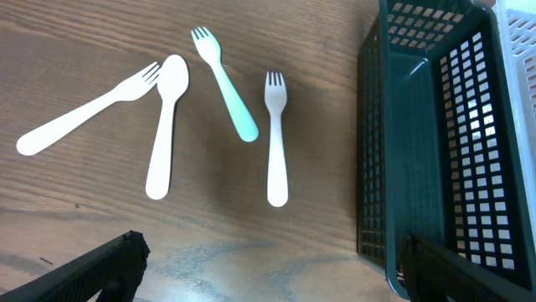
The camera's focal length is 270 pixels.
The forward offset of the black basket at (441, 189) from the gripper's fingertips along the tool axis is 19.3 centimetres.
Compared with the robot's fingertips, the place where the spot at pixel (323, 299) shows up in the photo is lower.
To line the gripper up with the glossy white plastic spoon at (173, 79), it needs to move 11.0 centimetres to the left.
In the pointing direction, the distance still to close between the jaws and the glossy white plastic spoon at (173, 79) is 24.3 centimetres.
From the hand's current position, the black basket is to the right.
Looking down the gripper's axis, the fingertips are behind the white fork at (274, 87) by 25.2 centimetres.
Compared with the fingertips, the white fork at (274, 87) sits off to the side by 0.5 centimetres to the right.
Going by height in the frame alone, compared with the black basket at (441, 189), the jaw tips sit lower.
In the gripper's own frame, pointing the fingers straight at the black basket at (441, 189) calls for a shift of 20.0 centimetres to the right and 10.6 centimetres down.
